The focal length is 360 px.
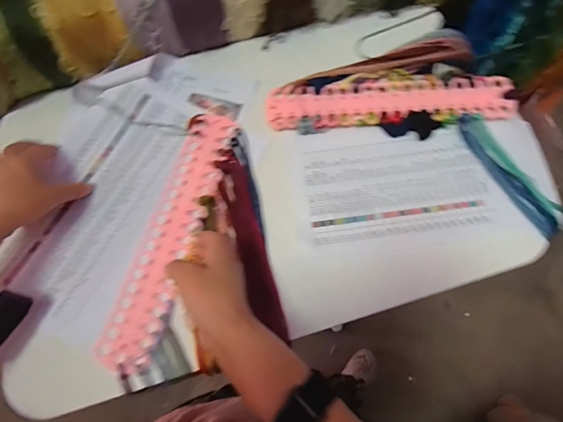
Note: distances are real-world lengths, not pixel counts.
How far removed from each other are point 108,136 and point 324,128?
0.260 metres

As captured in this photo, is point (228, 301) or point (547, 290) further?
point (547, 290)

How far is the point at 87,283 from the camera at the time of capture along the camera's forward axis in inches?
16.25

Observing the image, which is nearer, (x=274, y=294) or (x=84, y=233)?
(x=274, y=294)

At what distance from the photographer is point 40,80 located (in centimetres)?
47.8

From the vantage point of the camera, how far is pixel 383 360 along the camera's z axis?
1.204 m

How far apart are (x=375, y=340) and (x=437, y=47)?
1.026 m

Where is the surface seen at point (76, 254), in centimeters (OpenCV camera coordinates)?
(-22.0, 4.8, 42.3)

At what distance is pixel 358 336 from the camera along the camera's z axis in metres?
1.202

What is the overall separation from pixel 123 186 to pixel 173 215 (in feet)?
0.248

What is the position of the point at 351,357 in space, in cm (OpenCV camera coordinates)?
(23.9, 49.1, 118.7)

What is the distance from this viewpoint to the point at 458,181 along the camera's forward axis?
15.48 inches

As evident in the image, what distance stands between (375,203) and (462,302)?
0.986 meters

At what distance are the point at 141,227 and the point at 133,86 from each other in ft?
0.588

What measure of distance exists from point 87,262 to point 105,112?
0.181 metres

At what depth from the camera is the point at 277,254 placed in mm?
394

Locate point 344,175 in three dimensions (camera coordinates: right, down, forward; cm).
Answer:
(7.5, -4.1, 41.6)

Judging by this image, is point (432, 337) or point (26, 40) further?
point (432, 337)

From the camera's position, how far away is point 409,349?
1.188 metres

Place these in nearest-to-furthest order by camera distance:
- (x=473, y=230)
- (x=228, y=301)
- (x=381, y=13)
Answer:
(x=228, y=301), (x=473, y=230), (x=381, y=13)

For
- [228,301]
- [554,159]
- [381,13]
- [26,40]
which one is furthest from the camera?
[554,159]

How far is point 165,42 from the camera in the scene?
1.538 feet

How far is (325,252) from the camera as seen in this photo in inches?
15.30
